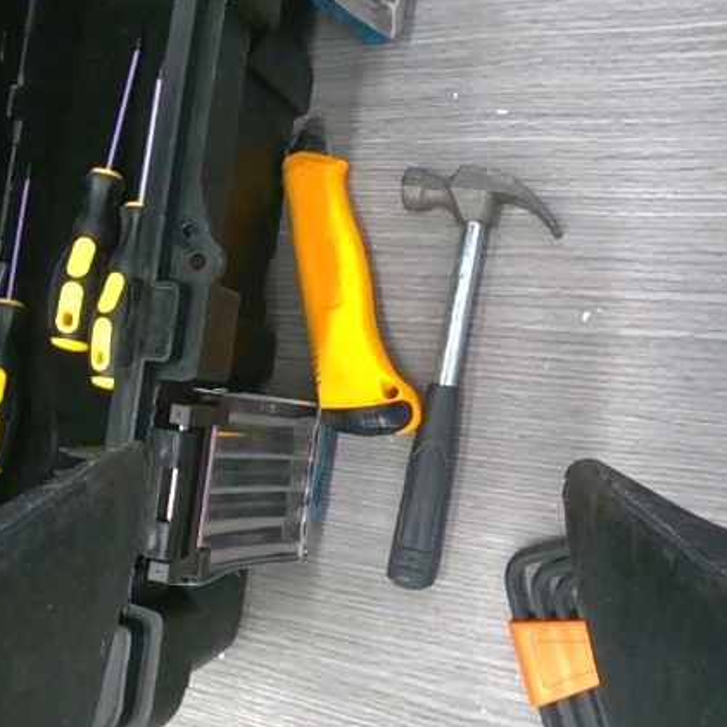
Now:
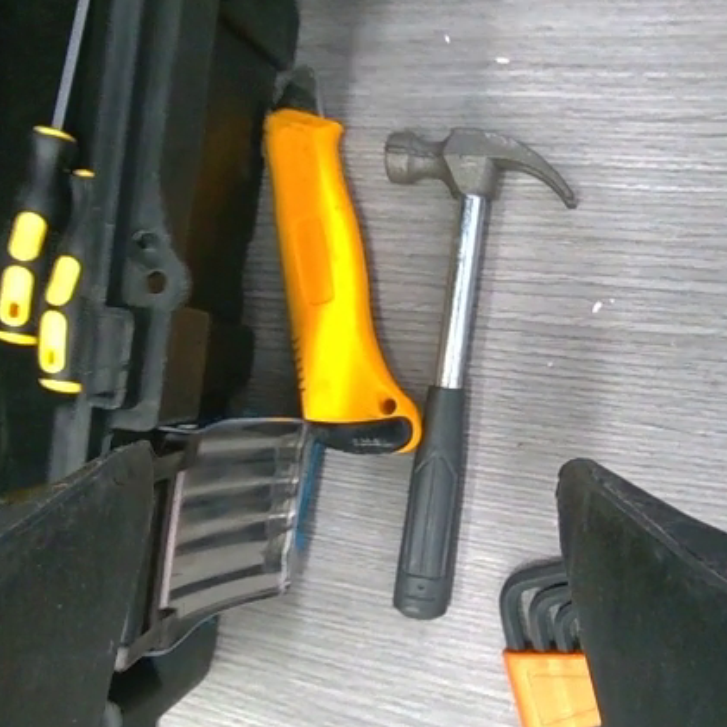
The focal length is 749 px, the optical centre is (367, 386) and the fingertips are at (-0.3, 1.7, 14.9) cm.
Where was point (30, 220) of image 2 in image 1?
[84, 243]
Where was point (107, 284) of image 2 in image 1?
[158, 265]
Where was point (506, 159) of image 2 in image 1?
[503, 193]
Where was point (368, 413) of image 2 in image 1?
[374, 398]
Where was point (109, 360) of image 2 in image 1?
[159, 325]
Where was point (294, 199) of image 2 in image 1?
[308, 223]
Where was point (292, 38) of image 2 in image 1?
[307, 90]
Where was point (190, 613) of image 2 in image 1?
[220, 563]
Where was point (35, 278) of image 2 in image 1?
[86, 292]
